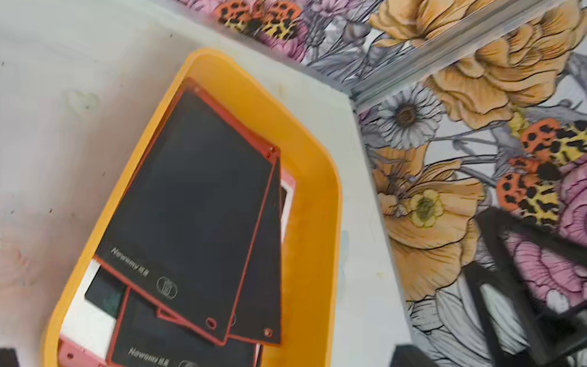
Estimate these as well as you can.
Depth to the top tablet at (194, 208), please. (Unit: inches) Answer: I'd say 14.9 inches.
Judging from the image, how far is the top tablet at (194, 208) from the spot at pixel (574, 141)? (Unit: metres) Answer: It's about 0.554 metres.
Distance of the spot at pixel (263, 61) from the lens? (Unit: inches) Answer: I'd estimate 23.6 inches.
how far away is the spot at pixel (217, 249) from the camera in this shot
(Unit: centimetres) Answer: The camera is 38.6 centimetres from the spot at pixel (217, 249).
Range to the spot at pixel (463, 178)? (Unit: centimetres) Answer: 72.7 centimetres or so.
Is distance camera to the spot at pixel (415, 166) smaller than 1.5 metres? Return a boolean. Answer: True
